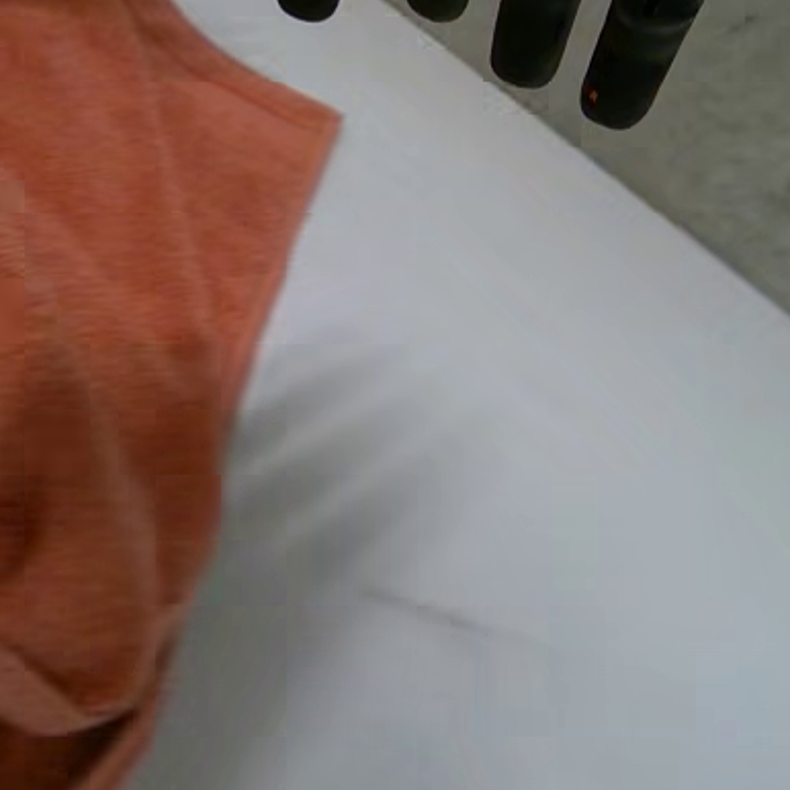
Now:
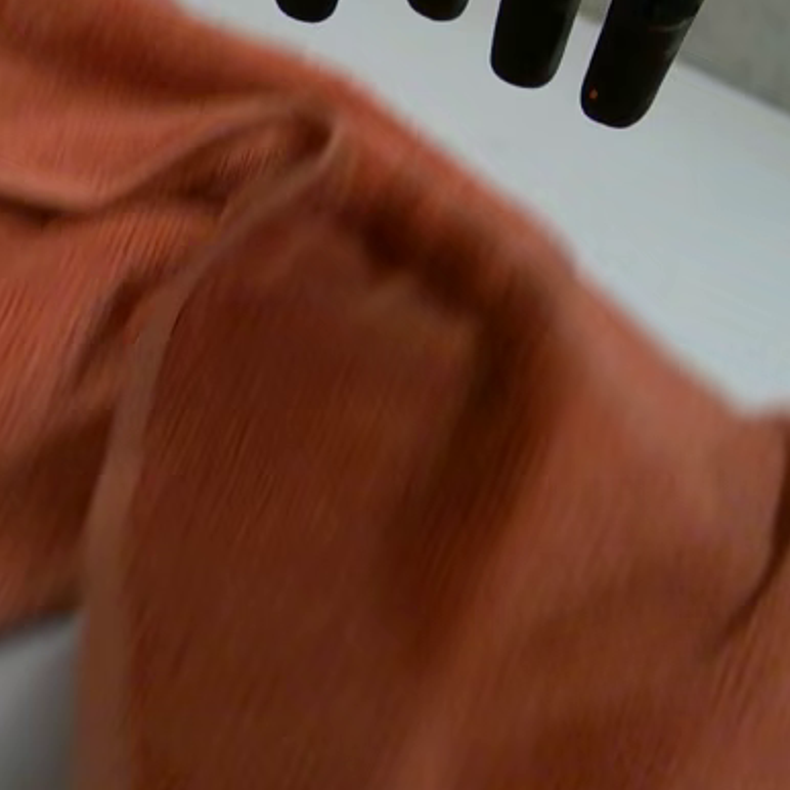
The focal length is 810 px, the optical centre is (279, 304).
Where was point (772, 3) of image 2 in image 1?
out of view
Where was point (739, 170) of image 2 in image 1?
[789, 438]
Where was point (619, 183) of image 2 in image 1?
[658, 443]
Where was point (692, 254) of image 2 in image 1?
[717, 546]
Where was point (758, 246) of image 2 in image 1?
[789, 542]
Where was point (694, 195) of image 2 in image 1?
[735, 467]
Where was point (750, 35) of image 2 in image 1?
out of view
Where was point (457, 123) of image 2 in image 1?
[508, 348]
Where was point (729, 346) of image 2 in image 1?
[732, 674]
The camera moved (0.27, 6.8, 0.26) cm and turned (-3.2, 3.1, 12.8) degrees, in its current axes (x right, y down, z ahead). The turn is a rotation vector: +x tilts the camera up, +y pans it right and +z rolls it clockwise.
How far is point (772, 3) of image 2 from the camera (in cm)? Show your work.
Same point in image 1: out of view, so can't triangulate
Estimated depth ≈ 60.4 cm
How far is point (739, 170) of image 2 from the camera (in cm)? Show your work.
Same point in image 1: (789, 438)
Lens distortion: small
Without the rotation = (789, 438) rotated by (3.2, -3.1, -12.8) degrees = (740, 282)
Shift in y = 282 - 170 = 112 px
Pixels from centre = 282 - 304 = -22 px
Depth = (focal length * move down - pixels from centre * move ahead) / shift = (810 * 6.8 - (-22) * 0.26) / 112 = (5508 - (-5.72)) / 112 = 5513.72 / 112 = 49.2 cm
